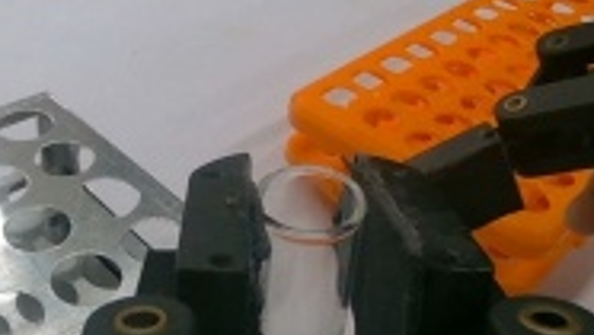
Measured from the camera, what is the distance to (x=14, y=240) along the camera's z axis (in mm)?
182

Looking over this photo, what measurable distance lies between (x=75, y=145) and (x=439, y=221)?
159 mm

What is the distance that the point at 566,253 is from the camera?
323 millimetres

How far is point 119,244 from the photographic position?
187 millimetres

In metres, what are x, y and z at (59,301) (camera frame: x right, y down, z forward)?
(-0.060, 0.034, 0.169)

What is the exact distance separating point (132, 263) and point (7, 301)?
33mm

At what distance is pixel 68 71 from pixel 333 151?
17.4 cm

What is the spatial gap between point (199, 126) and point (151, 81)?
0.161 feet

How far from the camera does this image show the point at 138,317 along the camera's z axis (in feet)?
0.24

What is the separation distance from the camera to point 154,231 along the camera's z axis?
194mm

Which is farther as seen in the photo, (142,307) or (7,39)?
(7,39)

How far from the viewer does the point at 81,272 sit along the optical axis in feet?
0.58

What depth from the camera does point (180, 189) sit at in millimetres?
323

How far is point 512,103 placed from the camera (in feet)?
0.55

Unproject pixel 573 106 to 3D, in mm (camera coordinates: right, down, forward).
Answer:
(58, -13, 155)

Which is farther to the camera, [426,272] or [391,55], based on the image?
[391,55]

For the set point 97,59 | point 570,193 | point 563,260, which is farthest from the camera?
point 97,59

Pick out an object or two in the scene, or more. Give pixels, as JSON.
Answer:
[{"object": "clear test tube", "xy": [304, 301]}]
